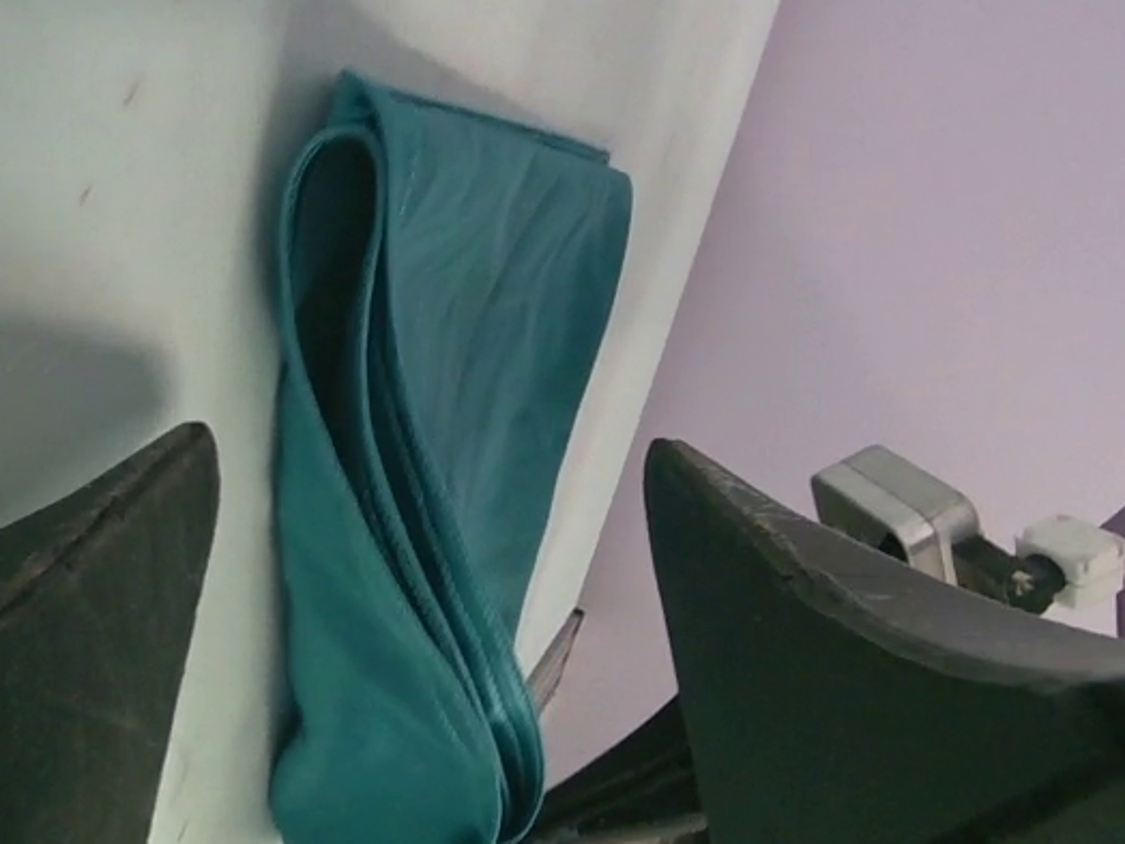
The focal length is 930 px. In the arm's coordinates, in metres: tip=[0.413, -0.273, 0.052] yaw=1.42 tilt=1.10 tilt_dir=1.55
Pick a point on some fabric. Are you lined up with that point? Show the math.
Fabric: pixel (454, 213)
Where the gripper would land, going straight down: (221, 376)
Error right in the image ≈ 0.067 m
Error up in the image ≈ -0.004 m
Image right, in the arm's axes = (cos(yaw), sin(yaw)) = (cos(1.42), sin(1.42)) = (0.150, 0.989)
Image up, in the arm's axes = (-sin(yaw), cos(yaw)) = (-0.989, 0.150)
Move = error right · image right + error up · image up = 0.067 · (0.150, 0.989) + (-0.004) · (-0.989, 0.150) = (0.014, 0.066) m
New position = tip + move = (0.413, -0.273) + (0.014, 0.066) = (0.427, -0.207) m
Length of the move = √(0.014² + 0.066²) = 0.067 m
Lined up (within 0.02 m)? 0.067 ≥ 0.02, so no
